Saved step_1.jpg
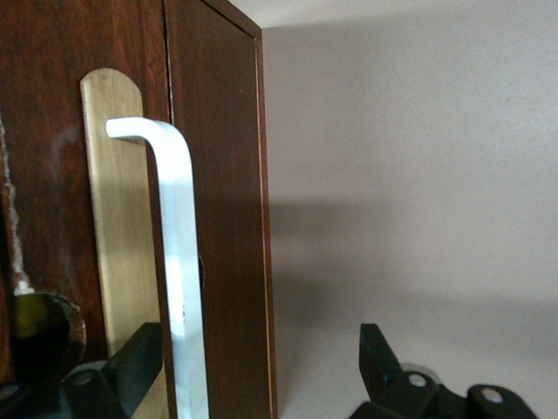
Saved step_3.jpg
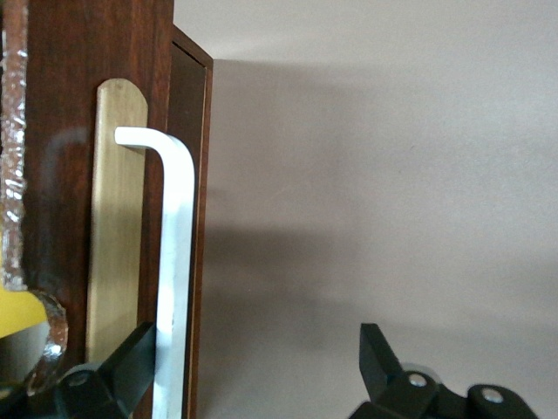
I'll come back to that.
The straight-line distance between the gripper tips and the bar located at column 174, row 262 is 2.5 inches.
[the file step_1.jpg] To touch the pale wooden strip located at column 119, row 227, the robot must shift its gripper 2.3 inches left, 2.3 inches up and 0.6 inches back.
